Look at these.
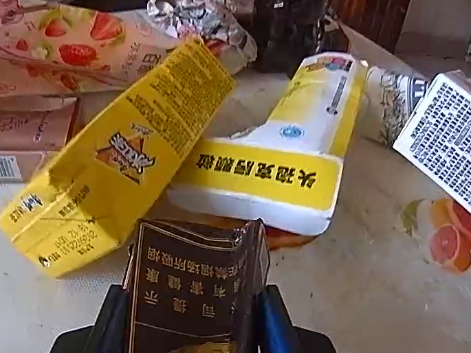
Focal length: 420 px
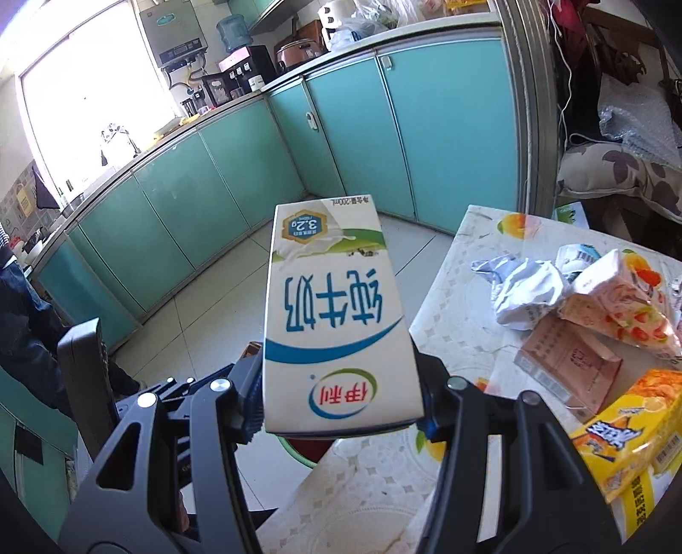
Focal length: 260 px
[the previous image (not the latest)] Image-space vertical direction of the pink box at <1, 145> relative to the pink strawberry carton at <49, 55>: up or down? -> Down.
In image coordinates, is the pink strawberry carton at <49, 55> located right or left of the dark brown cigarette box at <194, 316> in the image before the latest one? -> Left.
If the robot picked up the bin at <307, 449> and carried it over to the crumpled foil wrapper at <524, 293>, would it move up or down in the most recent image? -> Up.
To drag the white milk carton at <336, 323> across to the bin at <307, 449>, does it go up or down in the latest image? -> Down.
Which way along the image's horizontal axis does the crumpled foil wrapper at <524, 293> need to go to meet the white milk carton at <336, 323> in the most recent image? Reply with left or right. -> Left.
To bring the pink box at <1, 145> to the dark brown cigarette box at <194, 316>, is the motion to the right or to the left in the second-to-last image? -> Right.
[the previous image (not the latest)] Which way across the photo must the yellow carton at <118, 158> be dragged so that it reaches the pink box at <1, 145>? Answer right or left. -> Left.
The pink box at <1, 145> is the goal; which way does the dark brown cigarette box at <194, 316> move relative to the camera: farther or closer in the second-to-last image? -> Farther.
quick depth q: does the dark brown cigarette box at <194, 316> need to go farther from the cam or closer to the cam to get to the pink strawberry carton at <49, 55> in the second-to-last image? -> Farther.
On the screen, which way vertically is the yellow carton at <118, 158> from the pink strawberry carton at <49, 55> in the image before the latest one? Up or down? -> Down.
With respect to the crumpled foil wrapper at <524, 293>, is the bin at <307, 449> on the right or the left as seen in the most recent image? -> Left.
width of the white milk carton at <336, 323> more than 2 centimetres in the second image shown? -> Yes.
